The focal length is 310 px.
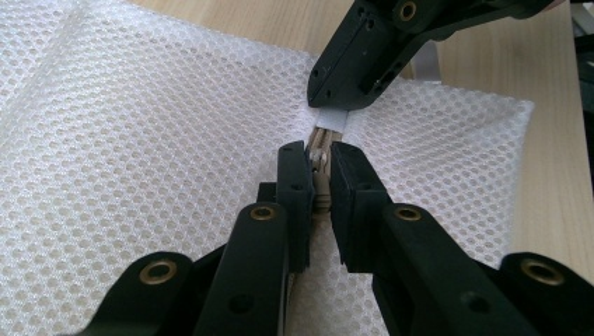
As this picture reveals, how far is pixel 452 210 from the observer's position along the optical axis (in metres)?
0.12

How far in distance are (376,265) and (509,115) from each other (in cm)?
10.6

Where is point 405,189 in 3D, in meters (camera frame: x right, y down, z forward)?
(0.044, 0.009, 0.122)

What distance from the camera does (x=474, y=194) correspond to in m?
0.12

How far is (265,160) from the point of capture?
0.12 meters

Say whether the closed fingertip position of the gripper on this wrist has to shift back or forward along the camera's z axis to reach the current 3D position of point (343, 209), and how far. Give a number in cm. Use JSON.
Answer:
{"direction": "back", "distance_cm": 3.5}

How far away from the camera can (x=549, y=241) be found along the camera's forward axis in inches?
4.84

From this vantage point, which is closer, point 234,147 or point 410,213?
point 410,213

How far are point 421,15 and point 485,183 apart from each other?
0.08 meters

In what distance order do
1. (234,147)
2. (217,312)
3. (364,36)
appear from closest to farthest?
(217,312) < (364,36) < (234,147)

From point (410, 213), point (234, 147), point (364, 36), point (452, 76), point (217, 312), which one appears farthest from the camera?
point (452, 76)

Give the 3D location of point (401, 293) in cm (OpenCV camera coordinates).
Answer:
(2.2, 2.7, 6.4)

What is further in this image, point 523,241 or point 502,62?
point 502,62

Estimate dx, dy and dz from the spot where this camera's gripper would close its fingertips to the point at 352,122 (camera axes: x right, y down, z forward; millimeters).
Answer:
(14, -21, 18)

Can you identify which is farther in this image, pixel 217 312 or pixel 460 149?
pixel 460 149

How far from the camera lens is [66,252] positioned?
10.0 centimetres

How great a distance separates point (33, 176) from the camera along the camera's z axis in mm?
106

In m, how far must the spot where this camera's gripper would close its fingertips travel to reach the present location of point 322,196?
0.02

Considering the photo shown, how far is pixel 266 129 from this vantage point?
0.408 feet

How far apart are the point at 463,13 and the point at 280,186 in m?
0.07

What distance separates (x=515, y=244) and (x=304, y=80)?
11.0 centimetres

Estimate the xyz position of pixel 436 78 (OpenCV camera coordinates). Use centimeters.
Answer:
(6.7, -4.3, 14.5)

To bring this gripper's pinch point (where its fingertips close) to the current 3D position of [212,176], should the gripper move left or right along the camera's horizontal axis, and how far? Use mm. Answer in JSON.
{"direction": "left", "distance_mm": 42}

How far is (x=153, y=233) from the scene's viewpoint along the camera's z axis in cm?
10.5

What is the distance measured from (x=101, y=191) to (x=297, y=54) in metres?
0.10

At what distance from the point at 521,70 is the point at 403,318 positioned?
154mm

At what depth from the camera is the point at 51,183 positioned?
0.11m
